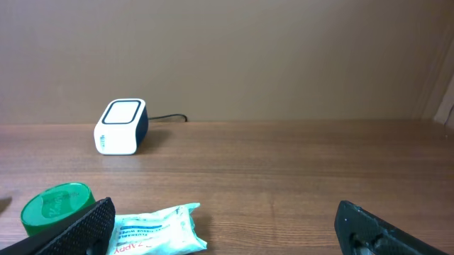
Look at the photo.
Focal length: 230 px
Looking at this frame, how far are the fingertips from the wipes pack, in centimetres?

21.6 cm

